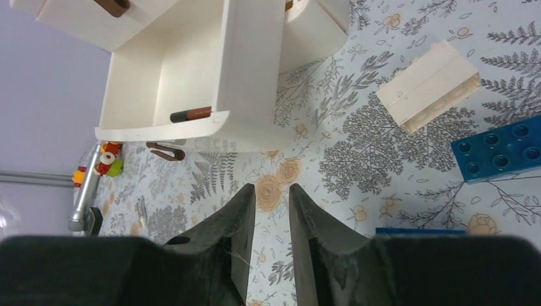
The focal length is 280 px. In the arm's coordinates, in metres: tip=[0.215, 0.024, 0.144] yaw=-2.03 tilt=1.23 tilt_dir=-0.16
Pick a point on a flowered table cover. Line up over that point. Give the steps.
Flowered table cover: pixel (378, 173)
Going straight down, the gripper lands at: (373, 203)
Error right in the picture ≈ 0.008 m
Error up in the picture ≈ 0.027 m
Picture right, in the arm's axes = (cos(yaw), sin(yaw)) = (cos(-2.03), sin(-2.03)) = (-0.443, -0.896)
Picture up, in the arm's axes = (-sin(yaw), cos(yaw)) = (0.896, -0.443)
Move = error right × picture right + error up × picture up = 0.008 × (-0.443, -0.896) + 0.027 × (0.896, -0.443) = (0.021, -0.019) m
Goal = tip + move = (0.215, 0.024) + (0.021, -0.019) = (0.236, 0.005) m
Length of the move = √(0.021² + (-0.019)²) = 0.028 m
Lined up to begin with (within 0.02 m)? 0.028 ≥ 0.02, so no
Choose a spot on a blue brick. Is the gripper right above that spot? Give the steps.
Blue brick: pixel (498, 152)
Going straight down, the gripper lands at: (373, 203)
Error right in the picture ≈ 0.098 m
Error up in the picture ≈ 0.028 m
Picture right, in the arm's axes = (cos(yaw), sin(yaw)) = (cos(-2.03), sin(-2.03)) = (-0.443, -0.896)
Picture up, in the arm's axes = (-sin(yaw), cos(yaw)) = (0.896, -0.443)
Move = error right × picture right + error up × picture up = 0.098 × (-0.443, -0.896) + 0.028 × (0.896, -0.443) = (-0.018, -0.100) m
Goal = tip + move = (0.215, 0.024) + (-0.018, -0.100) = (0.197, -0.076) m
Length of the move = √((-0.018)² + (-0.100)²) = 0.102 m
Lined up (within 0.02 m)? 0.102 ≥ 0.02, so no
